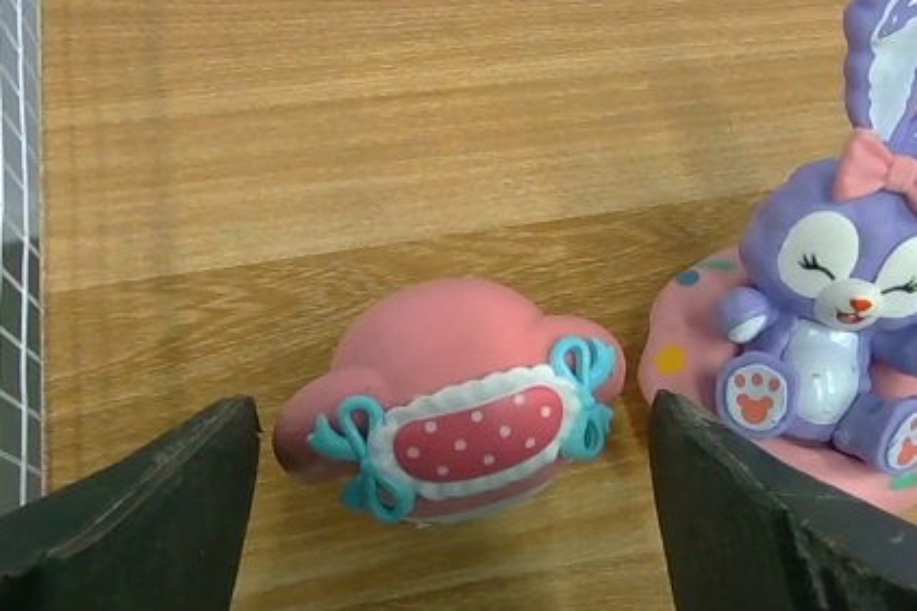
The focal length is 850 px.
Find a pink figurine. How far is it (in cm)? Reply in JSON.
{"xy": [459, 394], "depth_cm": 12.6}
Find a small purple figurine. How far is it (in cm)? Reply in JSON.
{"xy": [850, 246], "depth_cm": 14.6}
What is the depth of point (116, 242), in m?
0.190
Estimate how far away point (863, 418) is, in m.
0.153
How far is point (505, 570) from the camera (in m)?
0.166
